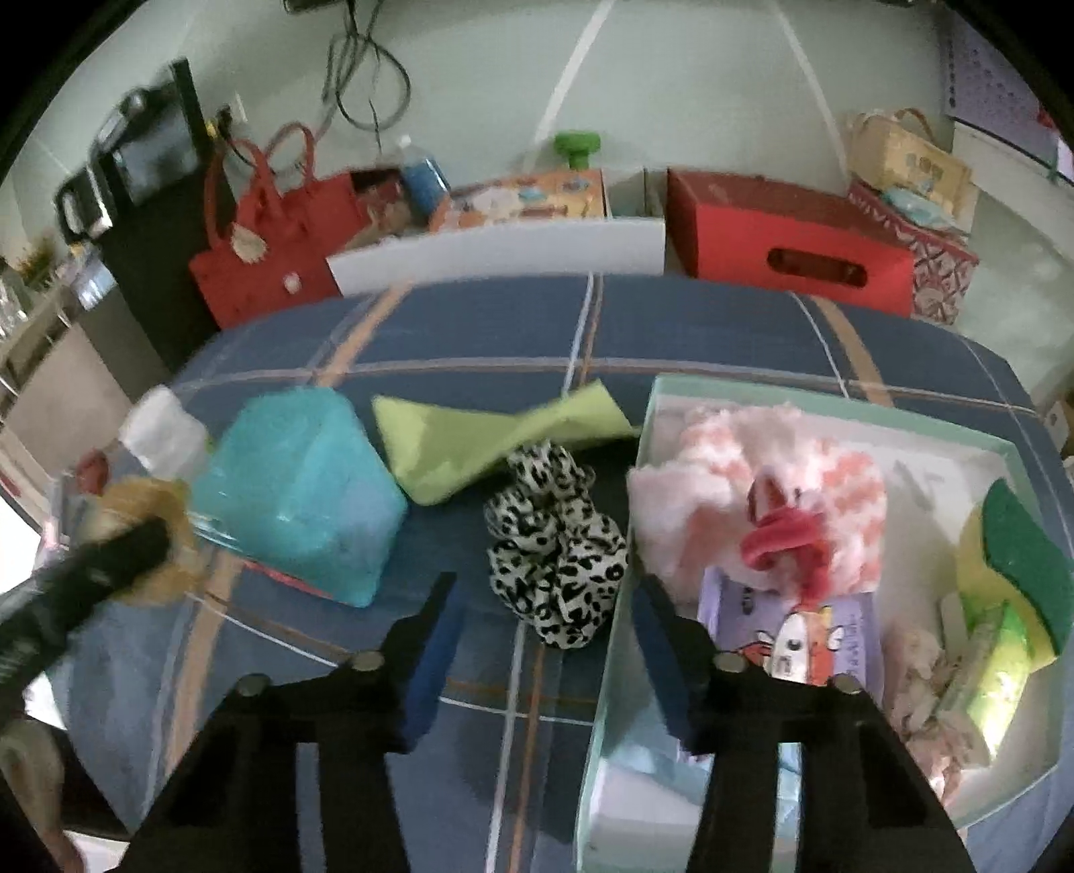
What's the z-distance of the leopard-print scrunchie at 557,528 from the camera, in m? 0.172 m
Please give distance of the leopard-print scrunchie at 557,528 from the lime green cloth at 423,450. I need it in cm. 9.9 cm
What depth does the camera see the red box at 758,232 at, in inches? 14.6 in
